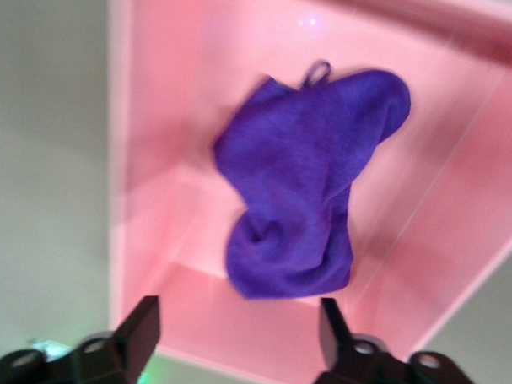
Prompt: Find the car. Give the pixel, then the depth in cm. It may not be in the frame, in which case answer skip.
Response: skip

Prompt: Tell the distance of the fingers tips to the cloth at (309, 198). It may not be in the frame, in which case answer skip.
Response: About 12.2 cm

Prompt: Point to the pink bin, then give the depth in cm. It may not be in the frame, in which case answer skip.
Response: (465, 231), 22.7 cm

